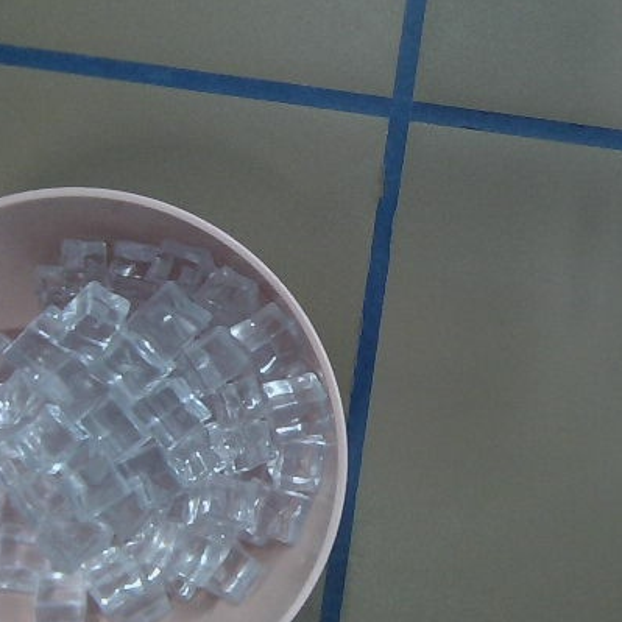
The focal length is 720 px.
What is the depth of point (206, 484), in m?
0.31
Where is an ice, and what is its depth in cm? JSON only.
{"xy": [58, 607], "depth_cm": 31.2}
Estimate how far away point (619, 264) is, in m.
0.36
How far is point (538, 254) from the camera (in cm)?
36.5
